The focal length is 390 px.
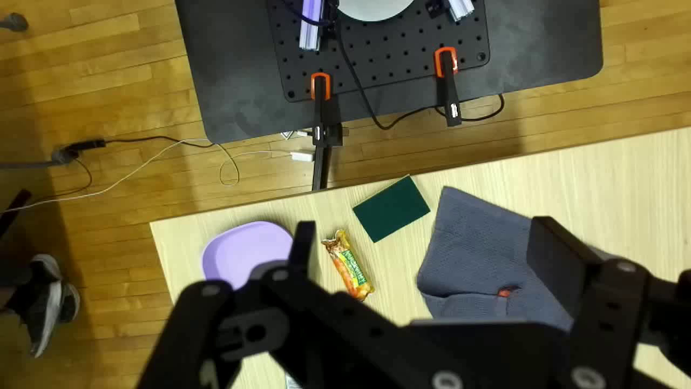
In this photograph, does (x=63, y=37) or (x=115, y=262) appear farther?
(x=115, y=262)

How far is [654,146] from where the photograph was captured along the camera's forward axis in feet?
1.924

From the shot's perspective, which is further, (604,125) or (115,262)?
(115,262)

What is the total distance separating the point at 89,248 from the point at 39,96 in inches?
24.13

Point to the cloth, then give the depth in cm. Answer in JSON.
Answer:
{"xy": [472, 248], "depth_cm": 65.0}

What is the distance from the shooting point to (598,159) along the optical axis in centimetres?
60.0

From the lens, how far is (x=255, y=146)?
1.418 m

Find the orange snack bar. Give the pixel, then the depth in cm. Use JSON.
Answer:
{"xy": [348, 266], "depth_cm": 66.2}

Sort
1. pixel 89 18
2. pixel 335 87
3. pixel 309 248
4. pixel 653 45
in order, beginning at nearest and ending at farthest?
pixel 309 248 → pixel 335 87 → pixel 653 45 → pixel 89 18

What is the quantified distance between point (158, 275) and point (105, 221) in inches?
11.62

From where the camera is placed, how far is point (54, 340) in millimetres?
1703

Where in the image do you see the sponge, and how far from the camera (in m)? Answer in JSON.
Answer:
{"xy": [392, 209], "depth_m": 0.643}

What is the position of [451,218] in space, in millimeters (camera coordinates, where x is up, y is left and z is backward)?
(-46, -167, -645)

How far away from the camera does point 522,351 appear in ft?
0.275

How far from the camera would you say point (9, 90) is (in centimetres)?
150.9

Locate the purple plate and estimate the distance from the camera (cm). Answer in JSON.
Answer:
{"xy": [246, 250], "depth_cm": 71.0}

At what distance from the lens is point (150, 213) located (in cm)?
152.6

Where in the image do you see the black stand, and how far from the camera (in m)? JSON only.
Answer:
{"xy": [232, 81], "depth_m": 0.625}

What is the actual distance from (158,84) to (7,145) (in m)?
0.702

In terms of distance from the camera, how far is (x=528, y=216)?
0.631 m

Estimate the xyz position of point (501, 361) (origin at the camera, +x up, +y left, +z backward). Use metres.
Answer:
(-0.035, -0.031, -0.081)

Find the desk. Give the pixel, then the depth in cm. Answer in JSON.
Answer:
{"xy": [621, 179], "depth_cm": 60.1}

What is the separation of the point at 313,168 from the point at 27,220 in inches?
48.50
